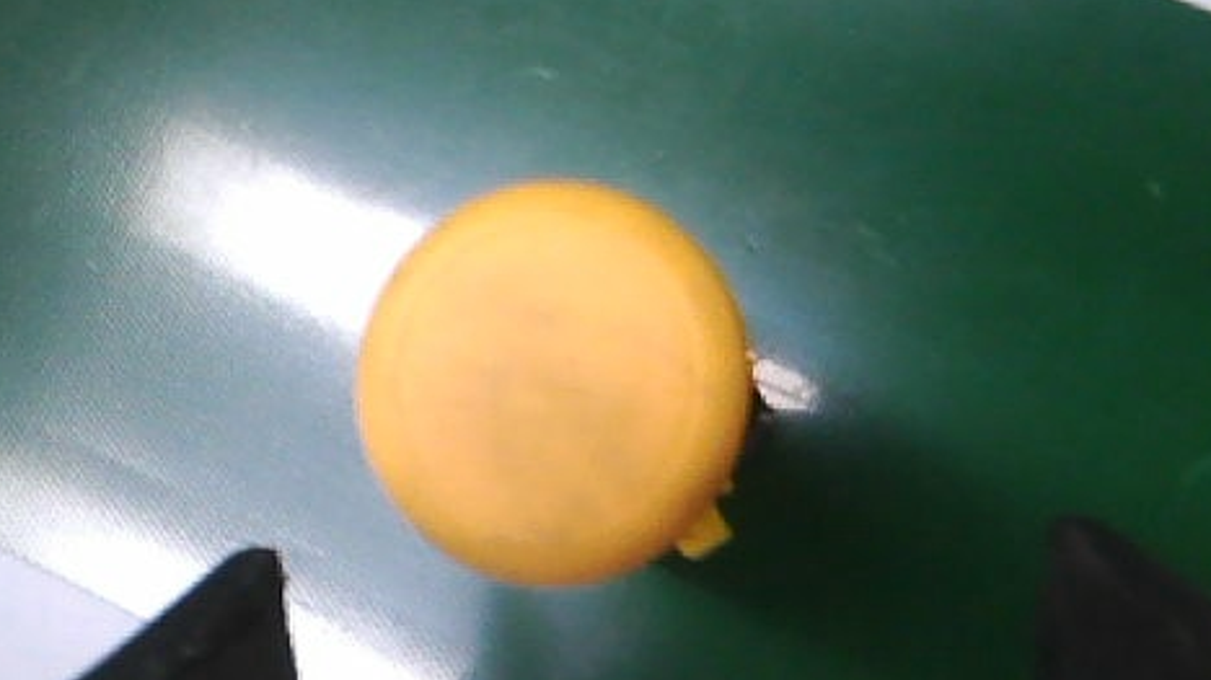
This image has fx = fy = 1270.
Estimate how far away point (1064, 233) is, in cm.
19.0
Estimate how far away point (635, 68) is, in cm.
19.8
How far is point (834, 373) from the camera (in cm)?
19.0
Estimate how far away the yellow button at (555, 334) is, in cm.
10.5
